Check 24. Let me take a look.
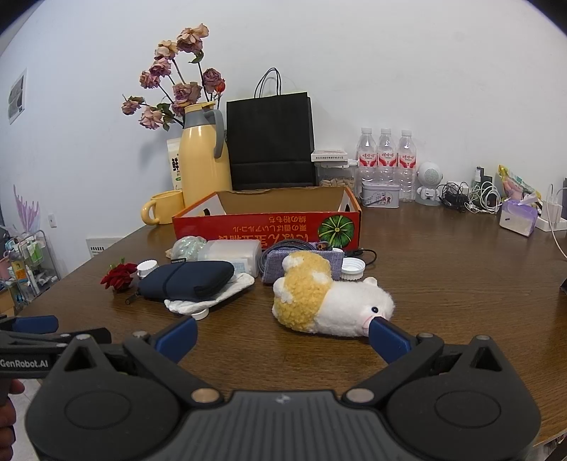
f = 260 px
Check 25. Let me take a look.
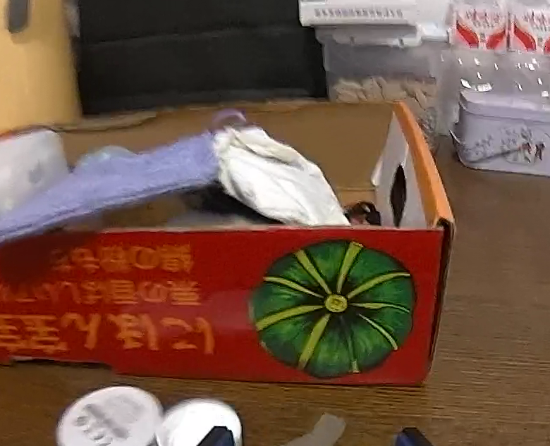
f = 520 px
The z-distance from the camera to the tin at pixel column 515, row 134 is 43.1 cm.
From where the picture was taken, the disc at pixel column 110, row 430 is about 17.2 cm away.
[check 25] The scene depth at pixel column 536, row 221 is 34.3 cm.
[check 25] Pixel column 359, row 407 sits 18.9 cm from the camera.
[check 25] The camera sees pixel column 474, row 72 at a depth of 50.1 cm.
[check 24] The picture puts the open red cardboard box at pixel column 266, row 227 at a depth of 43.1 cm.
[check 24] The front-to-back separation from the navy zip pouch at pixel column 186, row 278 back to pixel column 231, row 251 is 7.1 cm.
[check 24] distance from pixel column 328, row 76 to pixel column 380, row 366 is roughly 81.6 cm
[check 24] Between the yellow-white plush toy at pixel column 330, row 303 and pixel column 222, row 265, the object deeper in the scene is pixel column 222, row 265.
